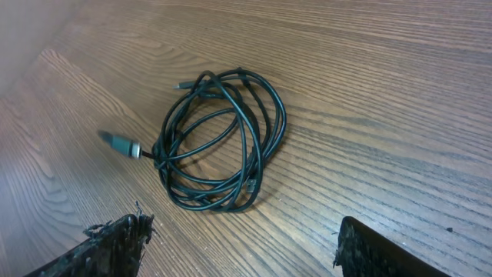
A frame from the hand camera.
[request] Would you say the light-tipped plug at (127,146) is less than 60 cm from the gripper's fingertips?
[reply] Yes.
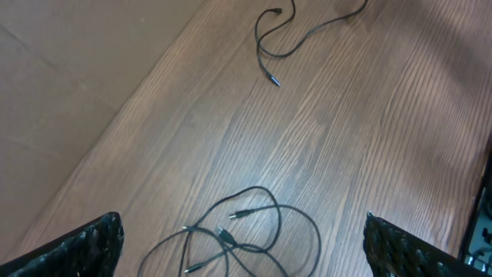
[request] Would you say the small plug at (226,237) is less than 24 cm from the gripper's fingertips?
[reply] No.
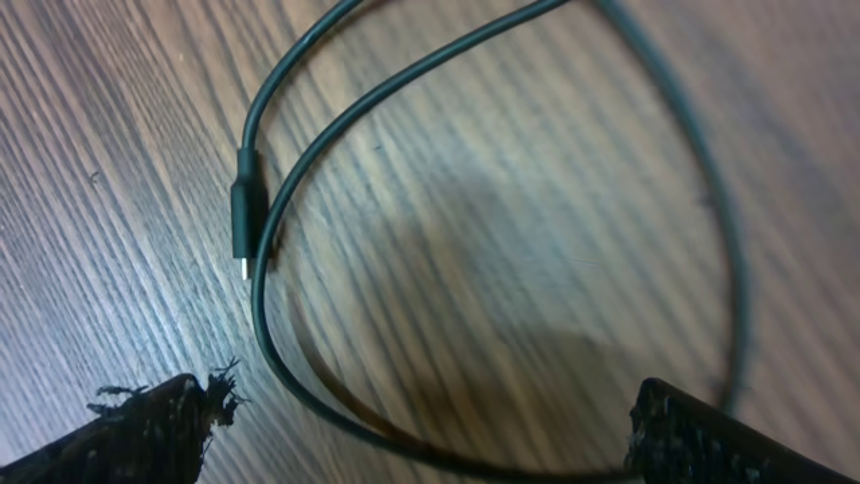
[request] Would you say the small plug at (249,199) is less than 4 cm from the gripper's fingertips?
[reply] No.
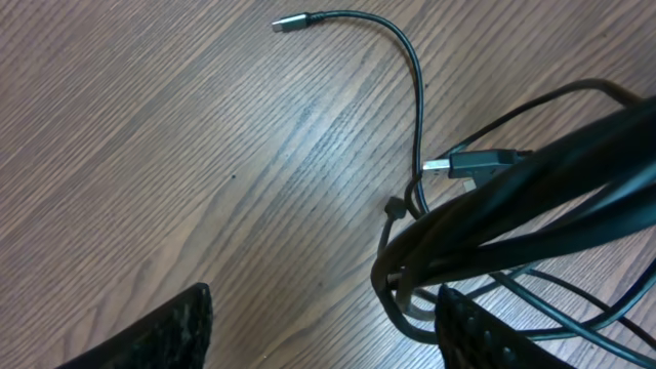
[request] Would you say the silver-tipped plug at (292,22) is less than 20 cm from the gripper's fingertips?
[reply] No.
